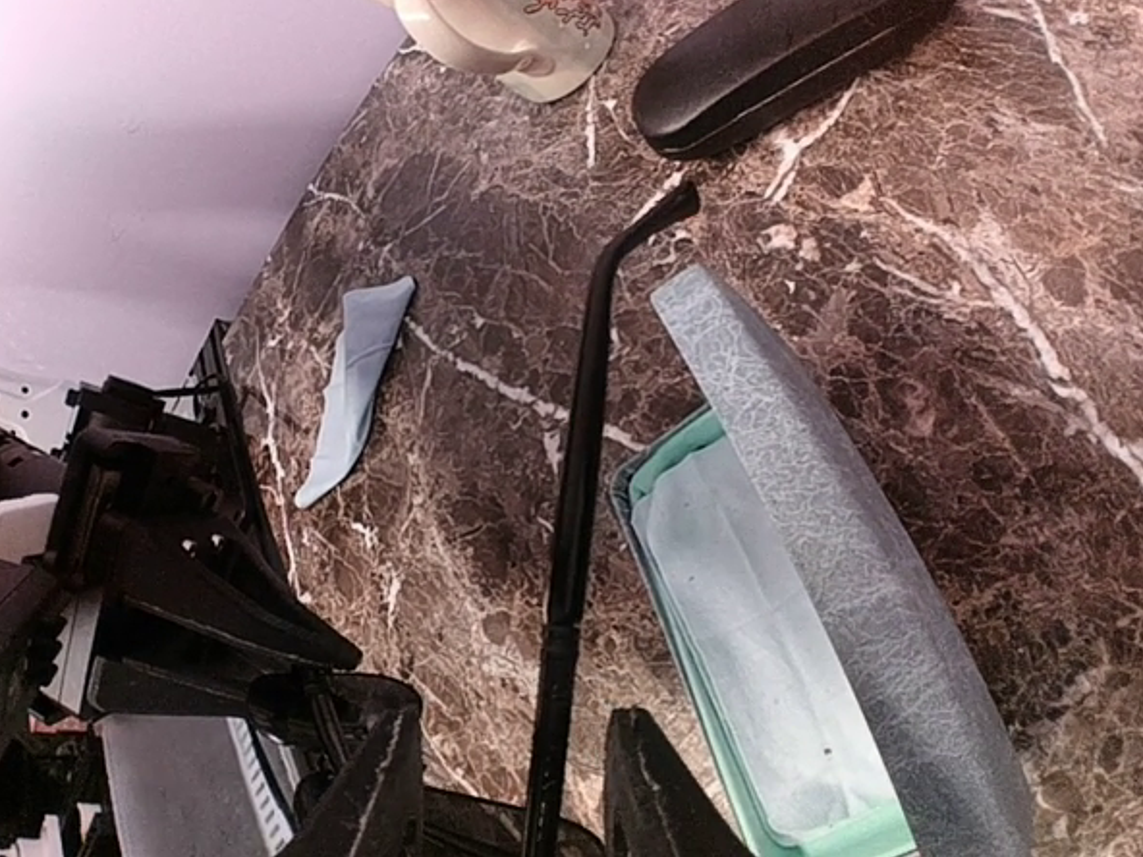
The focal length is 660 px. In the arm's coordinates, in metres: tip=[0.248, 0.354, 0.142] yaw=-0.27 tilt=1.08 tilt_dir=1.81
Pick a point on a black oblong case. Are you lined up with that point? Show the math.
Black oblong case: at (840, 14)
Spot straight below the gripper: (792, 697)
Offset right in the image ~ 0.083 m
Offset up in the image ~ 0.226 m
Image right, in the arm's axes = (cos(yaw), sin(yaw)) = (cos(-0.27), sin(-0.27)) = (0.964, -0.267)
Image up, in the arm's axes = (-sin(yaw), cos(yaw)) = (0.267, 0.964)
Move = offset right * image right + offset up * image up = 0.083 * (0.964, -0.267) + 0.226 * (0.267, 0.964) = (0.140, 0.196) m
New position = tip + move = (0.248, 0.354) + (0.140, 0.196) = (0.388, 0.550) m
Distance to move = sqrt(0.140**2 + 0.196**2) = 0.241 m
Lined up (within 0.02 m)? 0.241 >= 0.02, so no
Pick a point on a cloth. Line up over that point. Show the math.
Cloth: at (377, 309)
Spot straight below the gripper: (792, 697)
Offset right in the image ~ -0.223 m
Offset up in the image ~ 0.231 m
Image right, in the arm's axes = (cos(yaw), sin(yaw)) = (cos(-0.27), sin(-0.27)) = (0.964, -0.267)
Image up, in the arm's axes = (-sin(yaw), cos(yaw)) = (0.267, 0.964)
Move = offset right * image right + offset up * image up = -0.223 * (0.964, -0.267) + 0.231 * (0.267, 0.964) = (-0.153, 0.282) m
New position = tip + move = (0.248, 0.354) + (-0.153, 0.282) = (0.095, 0.636) m
Distance to move = sqrt((-0.153)**2 + 0.282**2) = 0.321 m
Already lined up (within 0.02 m)? 0.321 >= 0.02, so no
